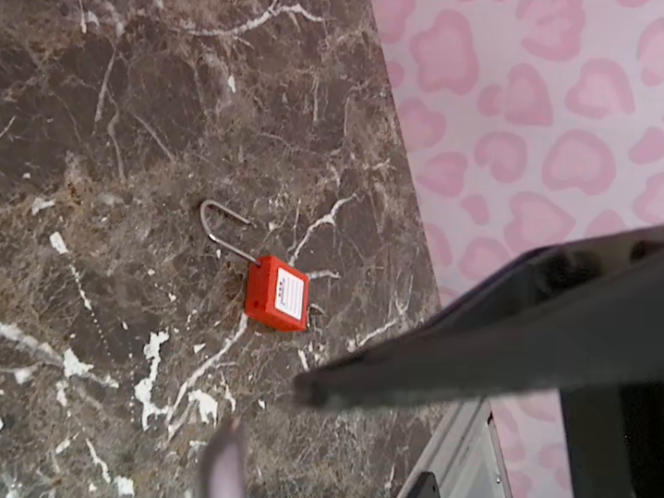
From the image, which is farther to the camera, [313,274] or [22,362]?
[313,274]

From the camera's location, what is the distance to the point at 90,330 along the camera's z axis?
12.05 inches

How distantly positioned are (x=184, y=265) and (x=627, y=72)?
1.712 feet

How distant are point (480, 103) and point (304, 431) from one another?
43.9cm

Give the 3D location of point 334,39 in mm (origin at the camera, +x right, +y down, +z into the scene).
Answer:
(-1, -186, 586)

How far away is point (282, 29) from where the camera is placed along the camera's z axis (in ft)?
1.670

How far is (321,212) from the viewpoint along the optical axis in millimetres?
526

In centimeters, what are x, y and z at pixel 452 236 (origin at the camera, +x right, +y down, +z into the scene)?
(14.3, -1.6, 79.5)

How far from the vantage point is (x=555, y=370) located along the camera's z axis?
0.323 feet

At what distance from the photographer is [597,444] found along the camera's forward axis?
14.8 cm

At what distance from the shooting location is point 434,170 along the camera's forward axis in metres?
0.782

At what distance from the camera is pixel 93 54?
330 mm

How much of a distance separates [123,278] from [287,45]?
0.864 ft

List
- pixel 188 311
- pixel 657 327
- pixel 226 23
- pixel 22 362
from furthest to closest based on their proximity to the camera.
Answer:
pixel 226 23, pixel 188 311, pixel 22 362, pixel 657 327

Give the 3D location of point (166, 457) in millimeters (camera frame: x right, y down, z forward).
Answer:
(-94, 108, 341)

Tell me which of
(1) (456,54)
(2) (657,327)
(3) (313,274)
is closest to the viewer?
(2) (657,327)

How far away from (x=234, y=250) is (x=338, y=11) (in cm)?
30.6

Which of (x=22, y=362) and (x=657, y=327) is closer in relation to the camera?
(x=657, y=327)

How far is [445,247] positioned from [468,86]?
187 mm

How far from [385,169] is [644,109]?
0.890 feet

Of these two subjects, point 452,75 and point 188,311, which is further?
point 452,75

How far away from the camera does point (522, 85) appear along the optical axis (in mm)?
714

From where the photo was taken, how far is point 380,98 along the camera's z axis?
664 millimetres
